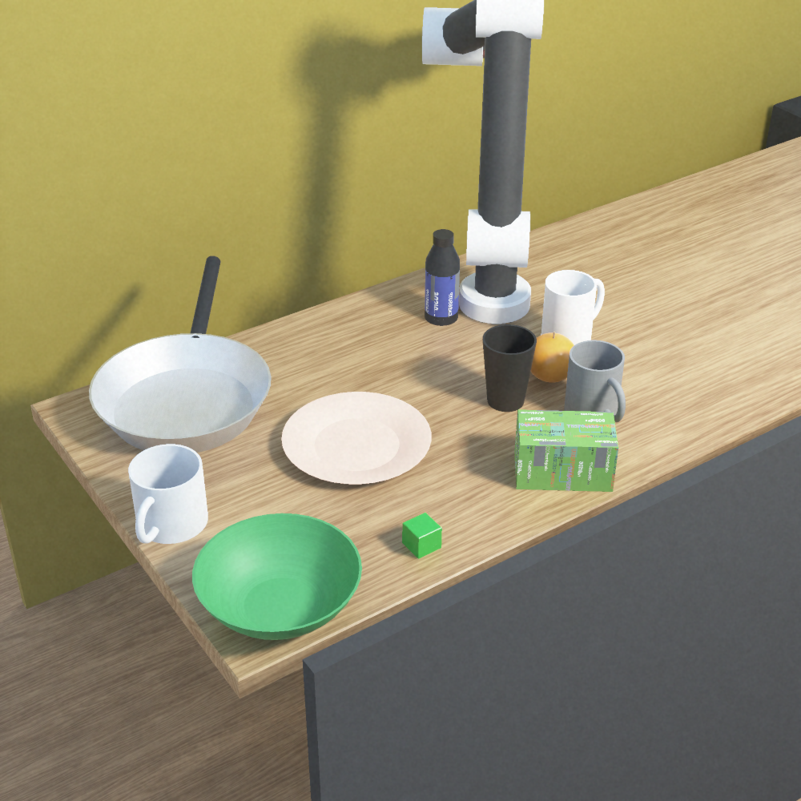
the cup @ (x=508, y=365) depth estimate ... 1.70 m
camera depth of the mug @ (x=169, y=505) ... 1.51 m
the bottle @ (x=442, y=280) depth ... 1.88 m
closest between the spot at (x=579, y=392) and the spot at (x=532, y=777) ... The spot at (x=532, y=777)
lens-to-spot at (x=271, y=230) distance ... 2.19 m
